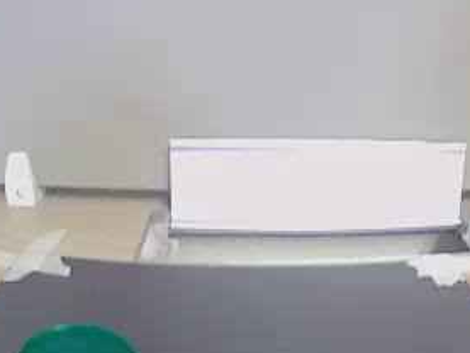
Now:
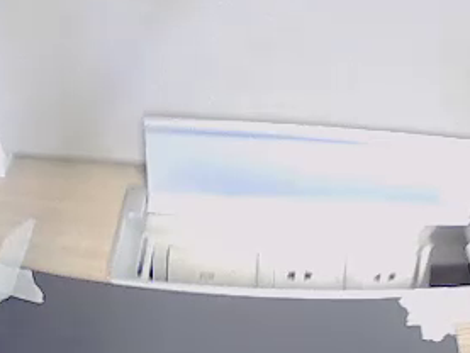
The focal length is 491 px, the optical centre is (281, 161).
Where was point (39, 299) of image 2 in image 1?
[66, 273]
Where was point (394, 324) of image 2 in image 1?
[406, 281]
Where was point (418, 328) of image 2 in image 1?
[429, 278]
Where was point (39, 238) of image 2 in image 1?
[69, 239]
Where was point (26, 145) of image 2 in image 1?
[56, 178]
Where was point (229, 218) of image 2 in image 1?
[245, 231]
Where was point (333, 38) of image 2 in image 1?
[319, 59]
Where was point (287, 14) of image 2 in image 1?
[283, 41]
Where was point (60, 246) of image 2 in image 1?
[89, 244]
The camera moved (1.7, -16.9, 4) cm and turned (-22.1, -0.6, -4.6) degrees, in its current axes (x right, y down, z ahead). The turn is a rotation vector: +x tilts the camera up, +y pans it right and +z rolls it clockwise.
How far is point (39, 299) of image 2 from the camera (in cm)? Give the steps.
Same point in image 1: (66, 273)
Lens distortion: too large to triangulate
Depth ≈ 31.9 cm
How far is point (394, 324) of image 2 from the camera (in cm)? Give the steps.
Same point in image 1: (406, 281)
Lens distortion: too large to triangulate
Depth ≈ 34.4 cm
